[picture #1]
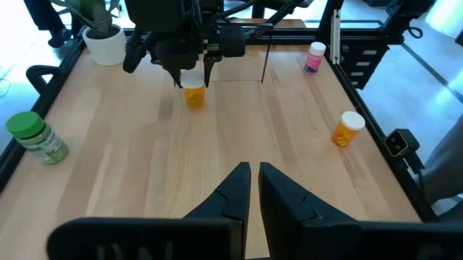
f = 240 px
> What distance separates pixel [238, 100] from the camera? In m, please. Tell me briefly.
Pixel [238, 100] sits 0.510m from the camera.
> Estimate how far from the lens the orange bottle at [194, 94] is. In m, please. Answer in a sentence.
In this image, the depth of the orange bottle at [194, 94] is roughly 0.457m.
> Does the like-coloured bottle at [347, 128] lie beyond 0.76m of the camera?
nope
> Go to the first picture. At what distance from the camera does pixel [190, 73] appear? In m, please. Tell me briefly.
Pixel [190, 73] sits 0.419m from the camera.
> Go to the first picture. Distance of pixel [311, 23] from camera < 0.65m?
nope
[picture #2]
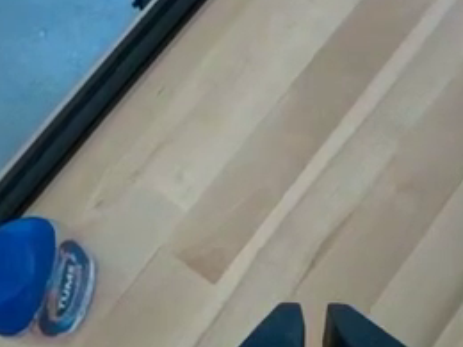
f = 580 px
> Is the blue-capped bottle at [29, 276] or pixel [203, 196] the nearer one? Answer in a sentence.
Of the two, the blue-capped bottle at [29, 276] and pixel [203, 196], the one nearest the camera is the blue-capped bottle at [29, 276].
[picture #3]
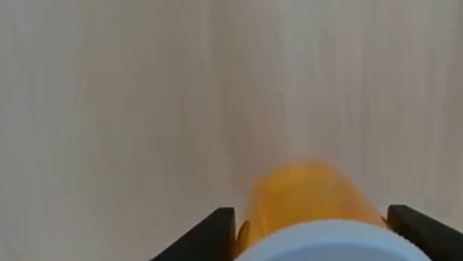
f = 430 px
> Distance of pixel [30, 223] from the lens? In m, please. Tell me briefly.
The estimated depth of pixel [30, 223] from the camera is 0.160m.
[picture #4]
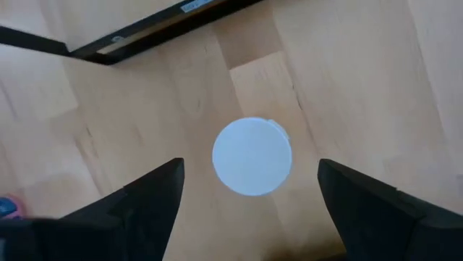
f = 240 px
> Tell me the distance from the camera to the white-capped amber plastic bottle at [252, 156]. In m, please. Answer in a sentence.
The depth at the white-capped amber plastic bottle at [252, 156] is 0.135m.
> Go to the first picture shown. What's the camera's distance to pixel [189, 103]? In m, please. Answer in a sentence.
Seen from the camera, pixel [189, 103] lies at a depth of 0.477m.
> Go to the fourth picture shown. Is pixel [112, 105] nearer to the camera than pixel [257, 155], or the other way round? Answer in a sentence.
Comparing pixel [257, 155] with pixel [112, 105], the nearer to the camera is pixel [257, 155].
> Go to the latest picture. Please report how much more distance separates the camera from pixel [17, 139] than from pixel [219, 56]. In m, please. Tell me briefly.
Along the optical axis, pixel [17, 139] lies beyond pixel [219, 56] by 0.036m.
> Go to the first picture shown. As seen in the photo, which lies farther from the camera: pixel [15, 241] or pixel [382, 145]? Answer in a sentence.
Looking at pixel [15, 241] and pixel [382, 145], the one further back is pixel [382, 145].
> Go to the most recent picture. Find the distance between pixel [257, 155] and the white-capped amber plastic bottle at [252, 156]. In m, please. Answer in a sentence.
Going straight from pixel [257, 155] to the white-capped amber plastic bottle at [252, 156] covers 0.003m.
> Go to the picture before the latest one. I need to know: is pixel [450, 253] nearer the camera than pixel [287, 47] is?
yep
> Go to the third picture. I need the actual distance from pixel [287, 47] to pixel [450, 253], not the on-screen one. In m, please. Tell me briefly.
As the crow flies, pixel [287, 47] to pixel [450, 253] is 0.091m.
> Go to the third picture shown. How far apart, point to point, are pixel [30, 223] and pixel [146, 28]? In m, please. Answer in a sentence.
The vector from pixel [30, 223] to pixel [146, 28] has a length of 0.083m.
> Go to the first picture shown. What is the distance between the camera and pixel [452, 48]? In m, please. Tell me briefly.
The camera sees pixel [452, 48] at a depth of 2.457m.
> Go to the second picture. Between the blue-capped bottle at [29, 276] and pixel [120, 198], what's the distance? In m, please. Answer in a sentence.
Measured in 3D, the distance from the blue-capped bottle at [29, 276] to pixel [120, 198] is 0.113m.
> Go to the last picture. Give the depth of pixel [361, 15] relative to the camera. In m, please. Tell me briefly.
The camera sees pixel [361, 15] at a depth of 0.180m.
